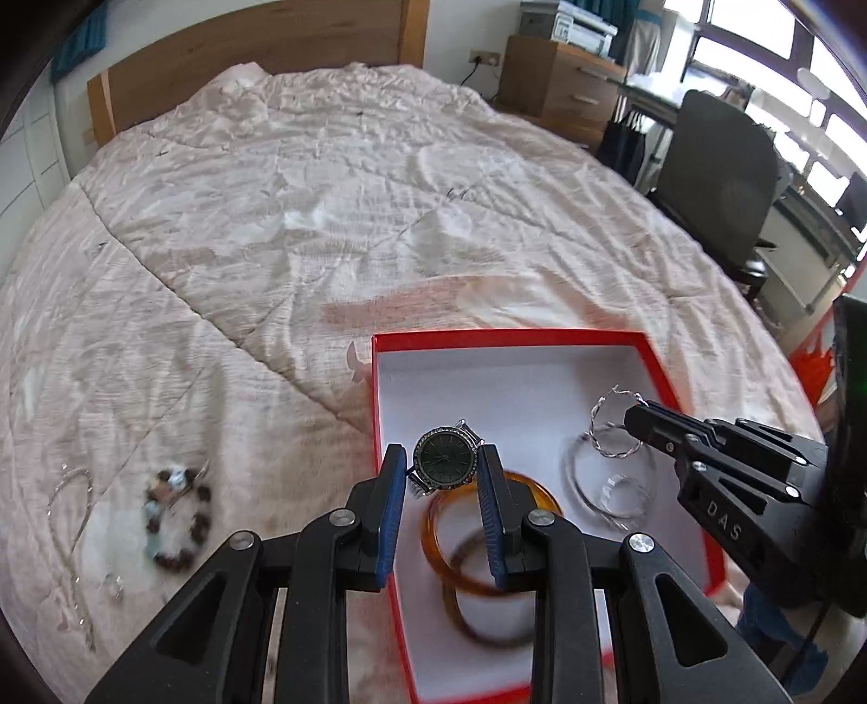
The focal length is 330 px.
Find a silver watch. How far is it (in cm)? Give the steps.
Position in the image: (447, 453)
Endpoints: (434, 428), (454, 488)
Span in pixels = sqrt((454 - 434)^2 + (488 - 428)^2) = 63 px
Real span ≈ 2.3 cm
Depth = focal length * real span / span in pixels = 330 * 2.3 / 63 = 12.0 cm
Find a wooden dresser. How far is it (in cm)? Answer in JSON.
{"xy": [579, 96], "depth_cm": 106.6}
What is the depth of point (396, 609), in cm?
11.8
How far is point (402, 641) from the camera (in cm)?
10.8
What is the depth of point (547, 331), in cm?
21.0
